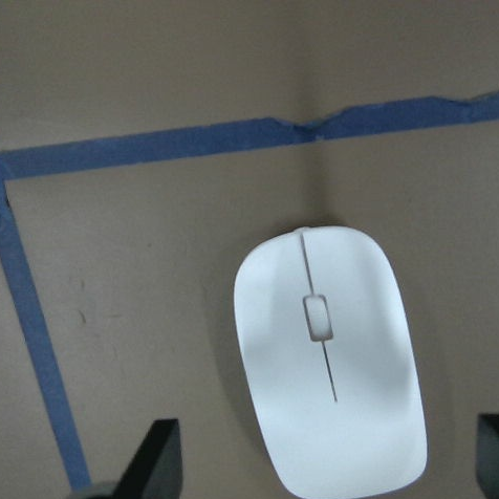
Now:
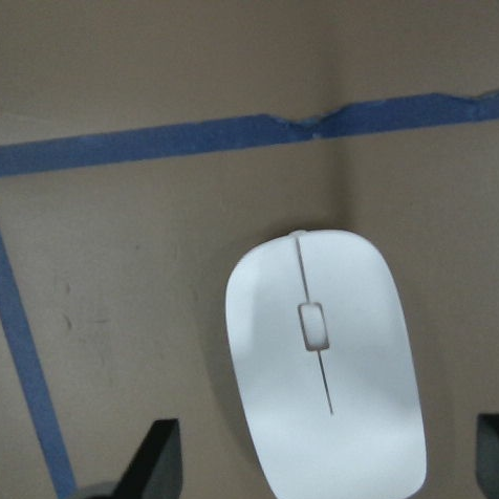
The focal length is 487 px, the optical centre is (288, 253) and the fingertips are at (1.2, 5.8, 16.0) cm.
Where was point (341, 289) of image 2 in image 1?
[344, 282]
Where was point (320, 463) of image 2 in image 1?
[325, 451]
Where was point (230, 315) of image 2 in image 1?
[238, 307]
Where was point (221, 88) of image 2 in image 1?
[228, 93]
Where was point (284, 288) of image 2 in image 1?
[290, 282]
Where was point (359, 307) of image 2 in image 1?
[360, 299]
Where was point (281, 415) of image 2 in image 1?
[288, 405]
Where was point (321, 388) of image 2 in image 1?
[326, 377]
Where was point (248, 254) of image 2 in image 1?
[255, 250]
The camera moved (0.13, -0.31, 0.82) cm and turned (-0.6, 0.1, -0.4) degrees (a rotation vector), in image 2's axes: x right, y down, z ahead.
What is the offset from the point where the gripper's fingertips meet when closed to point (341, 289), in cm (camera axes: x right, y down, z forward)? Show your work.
Same point in image 1: (344, 282)
Lens distortion: small
Corrected for the turn = (344, 282) rotated by (0.6, -0.1, 0.4) degrees = (343, 277)
Parallax in y = 277 - 289 = -12 px
Pixels from centre = 277 - 253 = 24 px
Depth = (focal length · move down - pixels from centre · move ahead) / parallax = (487 · (-0.31) - 24 · 0.82) / (-12) = (-150.97 - 19.68) / (-12) = -170.65 / (-12) = 14.2 cm
Right of the camera = (x - centre x) · depth / focal length = (341 - 288) · 14.2 / 487 = 1.5 cm
Down from the camera = (y - centre y) · depth / focal length = (289 - 253) · 14.2 / 487 = 1.0 cm
From the fingertips = (right, down, depth) - fingertips = (1.5, 1.0, 14.2) - (1.2, 5.8, 16.0) = (0.3, -4.8, -1.8) cm
Between the fingers? no
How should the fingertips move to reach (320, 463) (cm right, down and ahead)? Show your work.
Same point in image 1: (325, 451)
Lens distortion: small
Corrected for the turn = (325, 451) rotated by (0.6, -0.1, 0.4) degrees = (323, 445)
Parallax in y = 445 - 463 = -18 px
Pixels from centre = 445 - 253 = 192 px
Depth = (focal length · move down - pixels from centre · move ahead) / parallax = (487 · (-0.31) - 192 · 0.82) / (-18) = (-150.97 - 157.44) / (-18) = -308.41 / (-18) = 17.1 cm
Right of the camera = (x - centre x) · depth / focal length = (320 - 288) · 17.1 / 487 = 1.1 cm
Down from the camera = (y - centre y) · depth / focal length = (463 - 253) · 17.1 / 487 = 7.4 cm
From the fingertips = (right, down, depth) - fingertips = (1.1, 7.4, 17.1) - (1.2, 5.8, 16.0) = (-0.1, 1.6, 1.1) cm
Between the fingers? maybe
